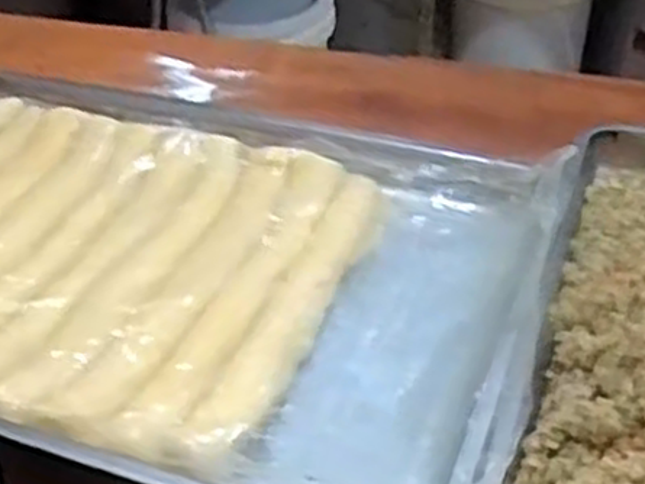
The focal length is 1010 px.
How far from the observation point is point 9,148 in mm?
884

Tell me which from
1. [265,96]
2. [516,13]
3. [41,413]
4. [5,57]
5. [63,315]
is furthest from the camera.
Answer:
[516,13]

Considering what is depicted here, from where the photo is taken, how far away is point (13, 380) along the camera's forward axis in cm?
66.2

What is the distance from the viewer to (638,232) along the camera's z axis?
2.324 ft

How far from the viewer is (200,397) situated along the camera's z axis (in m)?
0.647

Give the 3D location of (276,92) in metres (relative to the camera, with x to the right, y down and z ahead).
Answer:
(-0.046, -0.148, 1.003)

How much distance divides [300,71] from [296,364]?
0.444 m

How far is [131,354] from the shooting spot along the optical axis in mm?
675

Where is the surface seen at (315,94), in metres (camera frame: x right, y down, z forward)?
(-0.007, -0.144, 0.992)

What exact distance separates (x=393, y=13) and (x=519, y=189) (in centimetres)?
141.7

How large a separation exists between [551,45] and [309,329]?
137.9cm

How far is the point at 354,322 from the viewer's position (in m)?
0.728

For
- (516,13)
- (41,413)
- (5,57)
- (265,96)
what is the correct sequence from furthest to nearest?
(516,13), (5,57), (265,96), (41,413)

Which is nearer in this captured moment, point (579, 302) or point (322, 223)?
point (579, 302)

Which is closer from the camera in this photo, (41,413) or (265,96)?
(41,413)

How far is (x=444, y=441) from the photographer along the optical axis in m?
0.603

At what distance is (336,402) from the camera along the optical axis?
0.661 metres

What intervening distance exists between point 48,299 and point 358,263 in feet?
0.762

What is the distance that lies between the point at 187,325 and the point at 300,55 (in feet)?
1.581

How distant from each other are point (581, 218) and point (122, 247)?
359 mm

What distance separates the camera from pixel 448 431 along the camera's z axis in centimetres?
60.9

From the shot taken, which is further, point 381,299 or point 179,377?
point 381,299

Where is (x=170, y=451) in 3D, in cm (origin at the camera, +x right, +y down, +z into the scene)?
(-9.3, 12.8, 61.2)
